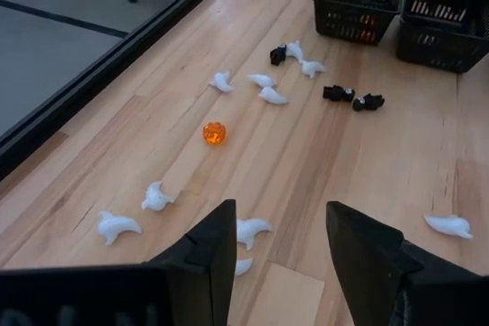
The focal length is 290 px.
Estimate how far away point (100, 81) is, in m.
0.335
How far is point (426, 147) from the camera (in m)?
0.293
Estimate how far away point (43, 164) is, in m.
0.273
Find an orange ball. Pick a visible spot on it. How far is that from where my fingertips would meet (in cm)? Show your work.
Where the fingertips would meet: at (294, 217), depth ≈ 11.0 cm
Orange ball: at (213, 133), depth ≈ 28.8 cm
Forward = object depth - fingertip depth = 28.8 - 11.0 = 17.8 cm
Right of the fingertips ≈ -6.3 cm
Down from the fingertips ≈ -5.1 cm
Straight-line distance = sqrt(forward^2 + right^2 + down^2) = sqrt(17.8^2 + (-6.3)^2 + (-5.1)^2) = 19.6 cm
